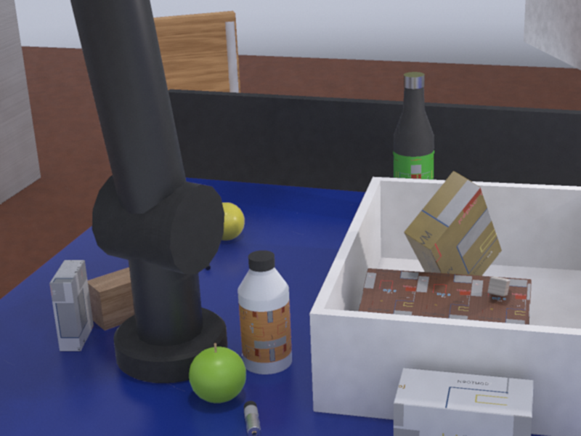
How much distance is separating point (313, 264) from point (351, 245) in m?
0.24

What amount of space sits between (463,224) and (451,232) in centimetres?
2.4

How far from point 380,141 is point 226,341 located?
64.2 cm

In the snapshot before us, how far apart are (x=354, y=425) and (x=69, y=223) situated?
287.7cm

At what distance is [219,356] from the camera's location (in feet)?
3.58

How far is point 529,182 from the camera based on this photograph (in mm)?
1673

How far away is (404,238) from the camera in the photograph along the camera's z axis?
4.622 ft

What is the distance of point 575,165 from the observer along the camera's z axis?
1.64 meters

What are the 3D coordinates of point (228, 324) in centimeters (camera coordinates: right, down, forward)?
(-7.9, 13.5, 127.3)

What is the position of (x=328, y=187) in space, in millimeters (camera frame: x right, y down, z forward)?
(68, -54, 1795)

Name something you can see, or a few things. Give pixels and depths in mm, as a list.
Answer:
- box [454, 230]: 1158 mm

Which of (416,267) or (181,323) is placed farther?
(416,267)

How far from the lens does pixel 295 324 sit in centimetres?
126.6

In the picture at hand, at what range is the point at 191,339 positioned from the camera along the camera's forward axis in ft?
3.84

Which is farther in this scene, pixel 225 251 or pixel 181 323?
pixel 225 251

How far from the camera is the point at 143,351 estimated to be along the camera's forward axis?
1.15m

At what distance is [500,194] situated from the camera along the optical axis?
134.9 centimetres
